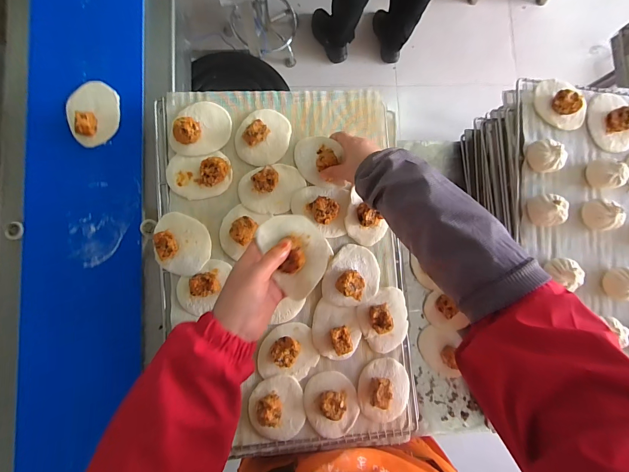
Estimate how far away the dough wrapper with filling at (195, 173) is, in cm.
53.0
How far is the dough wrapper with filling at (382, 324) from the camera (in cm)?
53.9
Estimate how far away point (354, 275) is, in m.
0.525
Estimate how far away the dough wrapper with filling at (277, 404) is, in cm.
51.1
